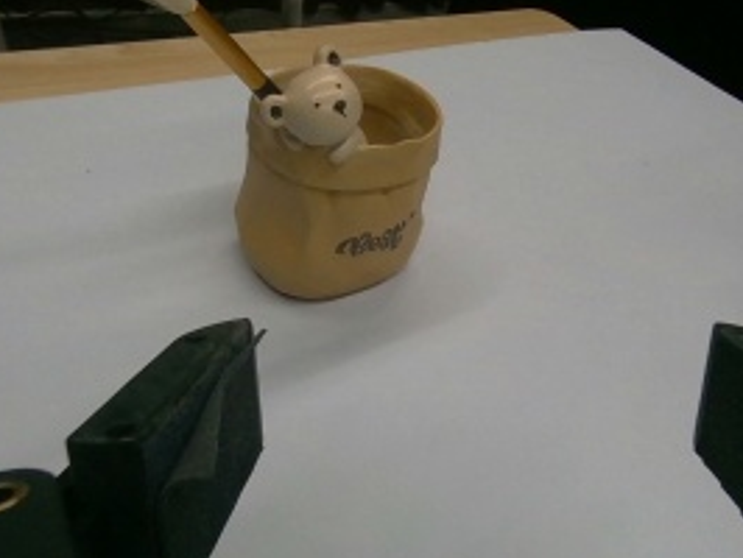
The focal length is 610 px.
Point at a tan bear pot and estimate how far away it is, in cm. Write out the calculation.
Location: (330, 216)
Opposite edges: (246, 170), (423, 194)
Size in pixels = sqrt((423 - 246)**2 + (194 - 170)**2) = 179 px
Actual size ~ 7.4 cm
Depth = focal length * actual size / size in pixels = 610 * 7.4 / 179 = 25.2 cm
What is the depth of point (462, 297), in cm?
29.6
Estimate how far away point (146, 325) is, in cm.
24.5
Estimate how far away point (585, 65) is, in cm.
53.3
